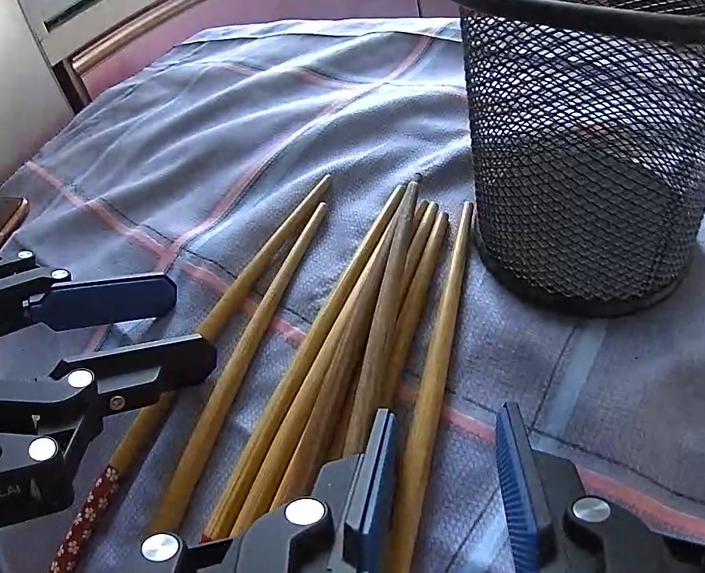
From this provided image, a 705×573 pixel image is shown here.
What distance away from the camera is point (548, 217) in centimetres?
12.0

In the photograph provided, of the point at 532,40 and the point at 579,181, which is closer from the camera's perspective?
the point at 532,40

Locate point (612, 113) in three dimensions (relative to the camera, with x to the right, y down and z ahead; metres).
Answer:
(0.055, -0.039, 0.088)

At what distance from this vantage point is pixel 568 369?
125mm

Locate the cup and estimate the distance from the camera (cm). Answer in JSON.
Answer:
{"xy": [603, 117], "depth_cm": 9.0}

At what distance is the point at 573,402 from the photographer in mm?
118

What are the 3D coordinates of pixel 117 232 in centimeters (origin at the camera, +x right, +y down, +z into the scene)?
(-12.6, -2.9, 23.1)

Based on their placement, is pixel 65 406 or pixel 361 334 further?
pixel 361 334

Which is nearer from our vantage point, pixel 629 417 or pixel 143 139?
pixel 629 417

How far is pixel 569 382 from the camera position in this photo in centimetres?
12.3

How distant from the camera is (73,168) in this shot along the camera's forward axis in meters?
0.309

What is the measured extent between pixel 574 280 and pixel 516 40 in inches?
2.91

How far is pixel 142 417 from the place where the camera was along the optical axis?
15.0cm

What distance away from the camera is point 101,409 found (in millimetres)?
122

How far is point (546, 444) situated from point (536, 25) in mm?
102

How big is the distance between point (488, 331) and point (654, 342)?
0.052 meters

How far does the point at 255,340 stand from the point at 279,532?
0.094 meters

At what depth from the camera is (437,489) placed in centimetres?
11.6
